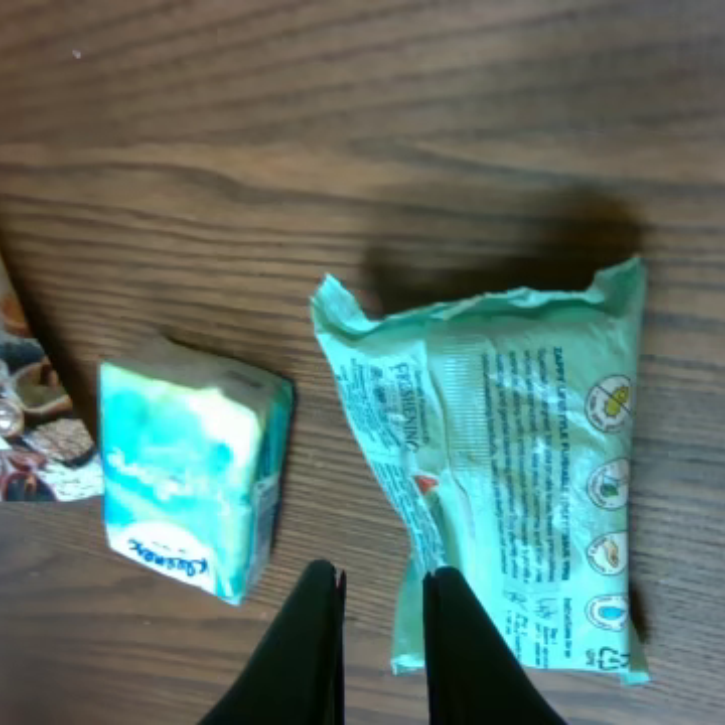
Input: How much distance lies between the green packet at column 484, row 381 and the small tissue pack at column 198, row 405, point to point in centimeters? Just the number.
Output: 8.8
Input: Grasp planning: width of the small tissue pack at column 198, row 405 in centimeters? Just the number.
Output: 5.4
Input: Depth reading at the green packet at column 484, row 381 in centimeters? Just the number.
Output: 14.0
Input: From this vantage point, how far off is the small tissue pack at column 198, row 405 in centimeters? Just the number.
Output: 18.4
